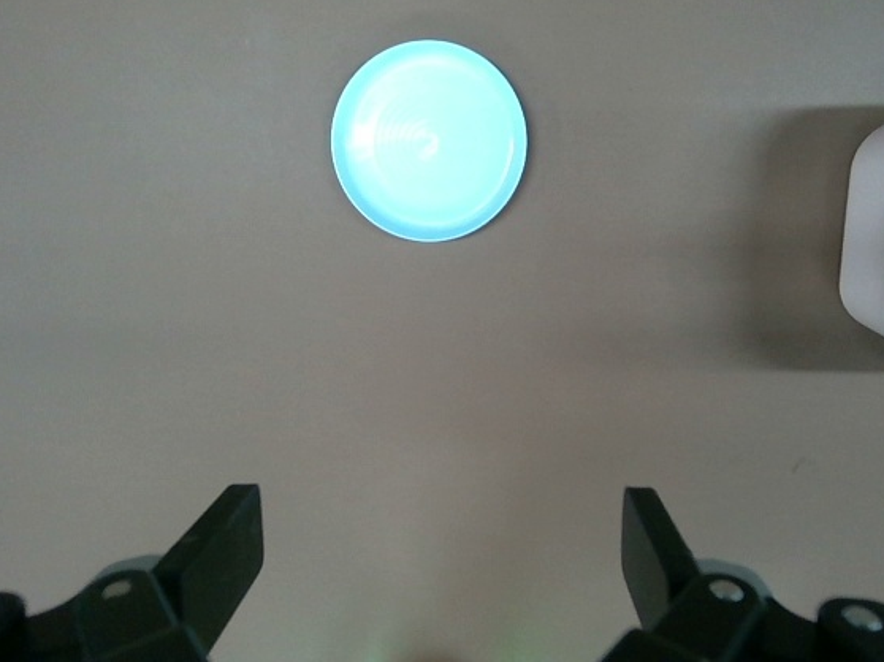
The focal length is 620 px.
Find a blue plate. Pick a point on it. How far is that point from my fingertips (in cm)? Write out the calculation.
Where the fingertips would meet: at (441, 520), depth ≈ 16.4 cm
Blue plate: at (428, 130), depth ≈ 58.6 cm
Forward = object depth − fingertip depth = 58.6 − 16.4 = 42.2 cm
Right of the fingertips ≈ -3.9 cm
Down from the fingertips ≈ -21.3 cm
Total distance = √(forward² + right² + down²) = √(42.2² + (-3.9)² + (-21.3)²) = 47.4 cm
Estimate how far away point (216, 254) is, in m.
0.625
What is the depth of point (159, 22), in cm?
58.5
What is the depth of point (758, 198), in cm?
59.0
